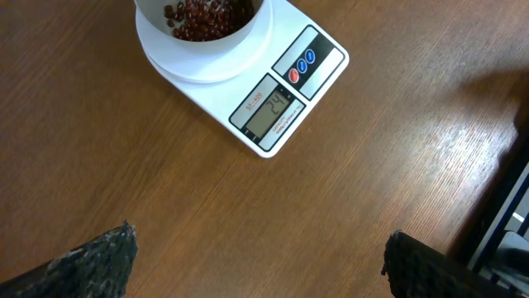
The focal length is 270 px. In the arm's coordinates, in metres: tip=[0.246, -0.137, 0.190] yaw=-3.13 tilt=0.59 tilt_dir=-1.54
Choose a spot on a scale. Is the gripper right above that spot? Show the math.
Scale: pixel (258, 84)
Where the gripper would land: (265, 205)
Error right in the picture ≈ -0.008 m
Error up in the picture ≈ 0.130 m
Picture right, in the arm's axes = (cos(yaw), sin(yaw)) = (cos(-3.13), sin(-3.13)) = (-1.000, -0.012)
Picture up, in the arm's axes = (-sin(yaw), cos(yaw)) = (0.012, -1.000)
Move = error right × picture right + error up × picture up = -0.008 × (-1.000, -0.012) + 0.130 × (0.012, -1.000) = (0.010, -0.130) m
Goal = tip + move = (0.246, -0.137) + (0.010, -0.130) = (0.256, -0.267) m
Length of the move = √(0.010² + (-0.130)²) = 0.130 m
Lined up (within 0.02 m)? 0.130 ≥ 0.02, so no
